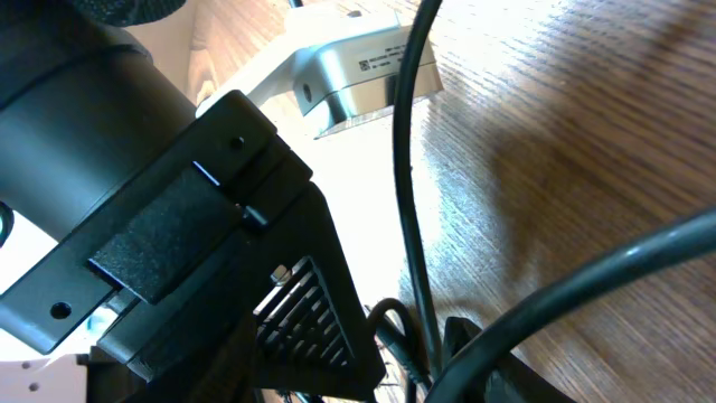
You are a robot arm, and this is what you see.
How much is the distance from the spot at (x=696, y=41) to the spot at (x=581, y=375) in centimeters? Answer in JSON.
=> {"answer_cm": 10.6}
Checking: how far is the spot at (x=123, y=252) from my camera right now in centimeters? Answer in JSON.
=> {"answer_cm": 8.2}
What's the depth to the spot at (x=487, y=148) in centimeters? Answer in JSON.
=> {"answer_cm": 15.1}
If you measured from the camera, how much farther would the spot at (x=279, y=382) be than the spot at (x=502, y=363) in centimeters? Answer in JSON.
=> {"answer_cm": 4.2}
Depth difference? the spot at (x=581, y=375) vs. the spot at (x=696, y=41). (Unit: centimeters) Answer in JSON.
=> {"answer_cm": 2.3}
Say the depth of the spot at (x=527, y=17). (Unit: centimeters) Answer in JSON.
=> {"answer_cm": 13.7}
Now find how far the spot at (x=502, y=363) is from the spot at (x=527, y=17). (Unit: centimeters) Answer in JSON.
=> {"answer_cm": 12.7}
